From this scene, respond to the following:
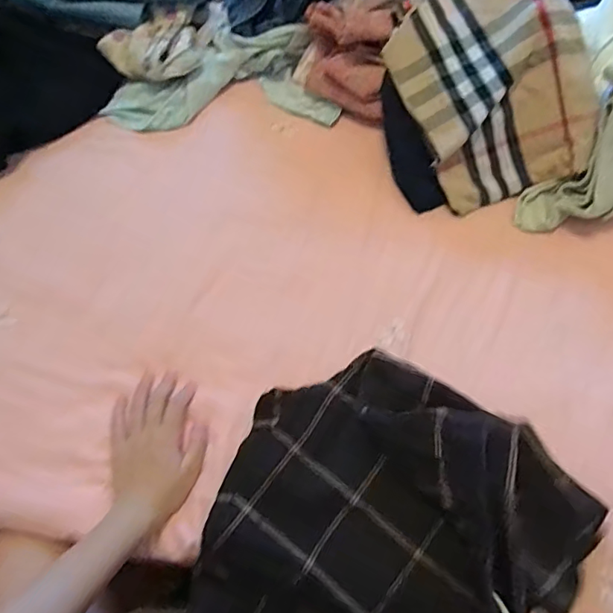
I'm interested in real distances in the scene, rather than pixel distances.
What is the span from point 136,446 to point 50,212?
13.44 inches

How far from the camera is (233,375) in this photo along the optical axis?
577mm

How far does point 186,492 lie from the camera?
526 mm

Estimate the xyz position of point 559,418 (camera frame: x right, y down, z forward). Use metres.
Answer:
(0.268, 0.118, 0.531)

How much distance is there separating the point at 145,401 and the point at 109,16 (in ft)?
1.897

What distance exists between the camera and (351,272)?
0.626 meters

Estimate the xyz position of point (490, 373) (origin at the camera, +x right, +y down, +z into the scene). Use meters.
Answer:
(0.208, 0.075, 0.567)

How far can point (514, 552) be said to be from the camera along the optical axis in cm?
44.5

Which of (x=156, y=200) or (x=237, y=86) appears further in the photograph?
(x=237, y=86)

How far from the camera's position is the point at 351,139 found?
716mm

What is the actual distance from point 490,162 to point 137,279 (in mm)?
471

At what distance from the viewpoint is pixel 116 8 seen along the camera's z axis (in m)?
0.754

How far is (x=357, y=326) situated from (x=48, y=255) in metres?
0.397

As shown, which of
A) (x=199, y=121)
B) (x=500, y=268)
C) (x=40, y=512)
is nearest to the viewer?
(x=40, y=512)

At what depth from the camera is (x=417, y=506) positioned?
19.49 inches

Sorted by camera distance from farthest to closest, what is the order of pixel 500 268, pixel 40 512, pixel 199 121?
pixel 199 121, pixel 500 268, pixel 40 512

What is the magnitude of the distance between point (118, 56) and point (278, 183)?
12.48 inches

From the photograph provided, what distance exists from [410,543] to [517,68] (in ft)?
1.823

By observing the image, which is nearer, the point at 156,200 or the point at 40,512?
the point at 40,512

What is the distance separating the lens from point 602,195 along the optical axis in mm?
595

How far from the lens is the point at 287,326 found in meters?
0.596

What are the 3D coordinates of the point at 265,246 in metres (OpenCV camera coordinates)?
(-0.051, -0.077, 0.646)

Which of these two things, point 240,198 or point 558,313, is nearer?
point 558,313
